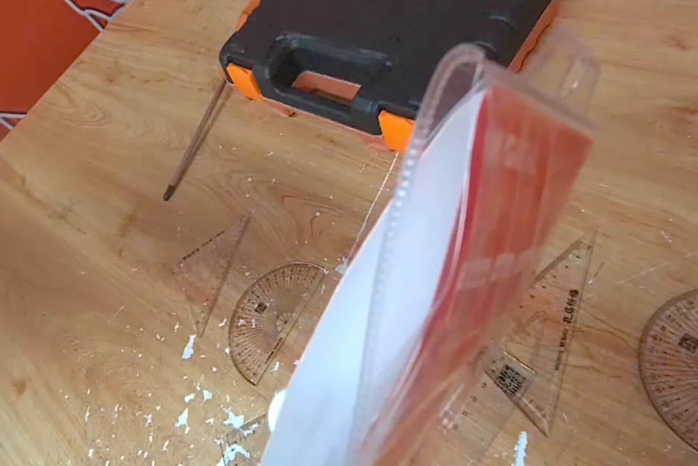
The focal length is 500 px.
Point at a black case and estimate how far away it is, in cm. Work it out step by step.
Position in the image: (370, 5)
Opposite edges: (240, 28), (522, 45)
Span in pixels = √((522 − 240)² + (45 − 28)²) = 283 px
True span ≈ 26.6 cm
Distance = focal length × true span ÷ span in pixels = 500 × 26.6 ÷ 283 = 47.0 cm
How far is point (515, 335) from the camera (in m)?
0.326
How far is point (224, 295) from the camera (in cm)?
42.6
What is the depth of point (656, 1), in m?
0.419
